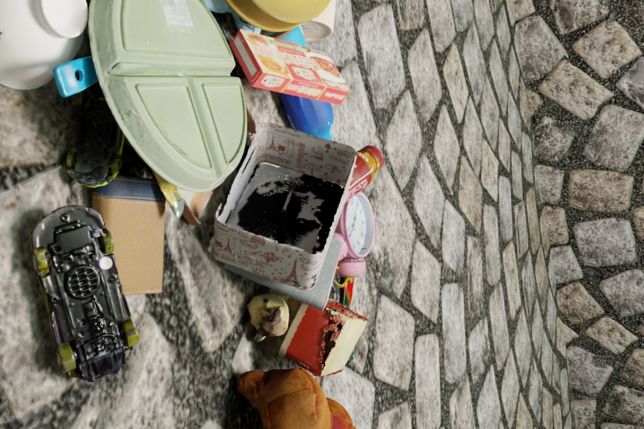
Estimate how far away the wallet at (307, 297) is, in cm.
84.0
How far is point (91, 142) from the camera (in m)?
0.618
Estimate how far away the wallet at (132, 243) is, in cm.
66.4
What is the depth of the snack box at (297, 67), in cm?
84.3
